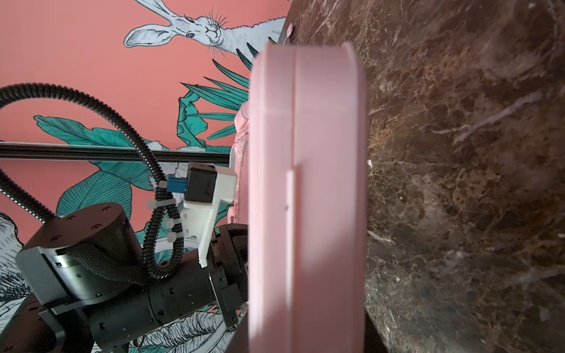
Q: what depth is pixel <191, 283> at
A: around 25.5 cm
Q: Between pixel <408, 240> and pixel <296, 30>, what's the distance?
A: around 35.6 cm
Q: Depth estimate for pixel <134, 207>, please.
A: around 87.9 cm
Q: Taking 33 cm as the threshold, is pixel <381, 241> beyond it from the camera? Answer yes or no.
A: no
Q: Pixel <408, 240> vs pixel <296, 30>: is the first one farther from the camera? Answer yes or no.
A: no
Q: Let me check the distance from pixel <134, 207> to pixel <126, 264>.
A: around 74.0 cm
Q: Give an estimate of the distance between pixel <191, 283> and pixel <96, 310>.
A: around 7.8 cm
